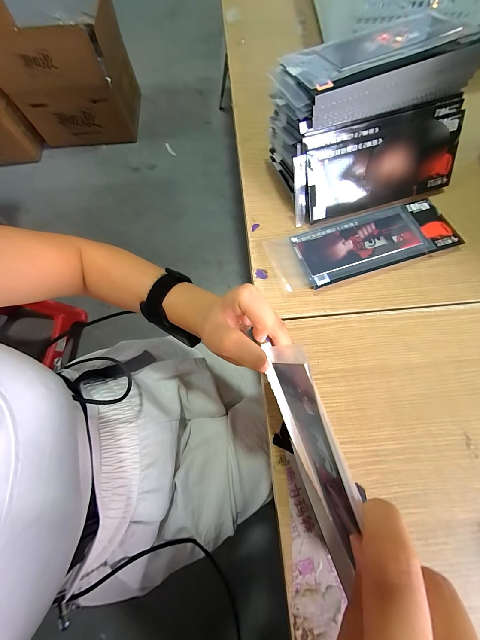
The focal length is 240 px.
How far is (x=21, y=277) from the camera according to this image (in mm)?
228

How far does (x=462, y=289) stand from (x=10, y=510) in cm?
45.5

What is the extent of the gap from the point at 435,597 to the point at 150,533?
0.332 metres

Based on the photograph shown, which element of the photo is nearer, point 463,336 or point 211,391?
point 463,336

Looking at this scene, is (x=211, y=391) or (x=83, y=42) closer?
(x=211, y=391)

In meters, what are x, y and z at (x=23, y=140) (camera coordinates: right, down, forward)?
(-1.090, -0.902, 1.231)

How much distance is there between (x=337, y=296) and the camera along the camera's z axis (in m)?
0.281

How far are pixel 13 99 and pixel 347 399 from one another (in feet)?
6.081

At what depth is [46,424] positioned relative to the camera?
0.197m

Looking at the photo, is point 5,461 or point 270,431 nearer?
point 5,461

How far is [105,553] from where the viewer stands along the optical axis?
0.298 meters

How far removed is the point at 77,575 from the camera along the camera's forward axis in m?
0.286

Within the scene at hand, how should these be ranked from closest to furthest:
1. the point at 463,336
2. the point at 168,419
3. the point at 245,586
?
1. the point at 463,336
2. the point at 168,419
3. the point at 245,586

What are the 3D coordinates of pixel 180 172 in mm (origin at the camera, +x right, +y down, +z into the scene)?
(-323, -794, 1321)

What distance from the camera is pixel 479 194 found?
0.328m

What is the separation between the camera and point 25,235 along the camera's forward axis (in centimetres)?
24.3

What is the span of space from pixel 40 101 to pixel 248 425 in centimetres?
171.4

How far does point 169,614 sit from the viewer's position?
2.834 ft

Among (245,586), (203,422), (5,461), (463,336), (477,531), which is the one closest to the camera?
(5,461)

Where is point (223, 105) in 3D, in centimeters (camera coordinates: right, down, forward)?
(-9.6, -121.7, 138.6)

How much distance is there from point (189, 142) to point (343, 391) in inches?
62.36

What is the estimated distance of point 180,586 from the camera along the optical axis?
0.912m

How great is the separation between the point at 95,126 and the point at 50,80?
21.0 centimetres
